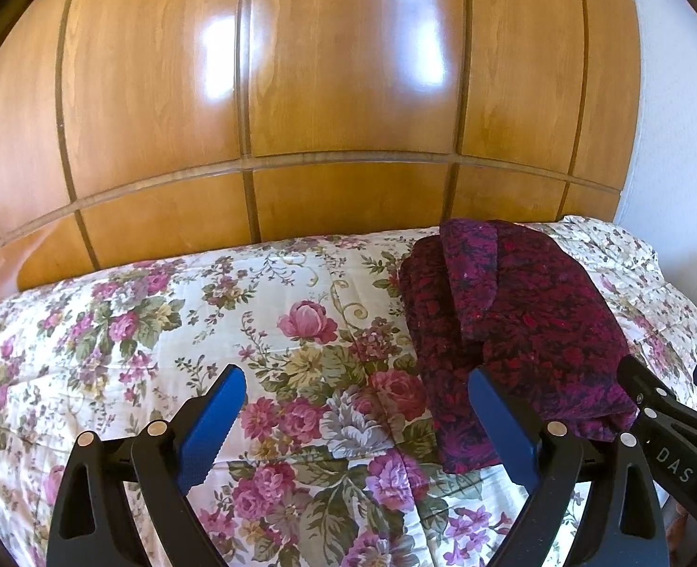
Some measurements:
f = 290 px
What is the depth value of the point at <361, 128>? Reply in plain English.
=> Around 0.448m.
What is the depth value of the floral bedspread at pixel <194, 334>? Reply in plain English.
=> Around 0.305m.
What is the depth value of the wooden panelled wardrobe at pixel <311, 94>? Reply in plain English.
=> Around 0.397m.
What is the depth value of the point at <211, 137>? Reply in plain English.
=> Around 0.402m.
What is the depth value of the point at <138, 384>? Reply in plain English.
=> Around 0.244m.
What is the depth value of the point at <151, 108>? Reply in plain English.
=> Around 0.337m.
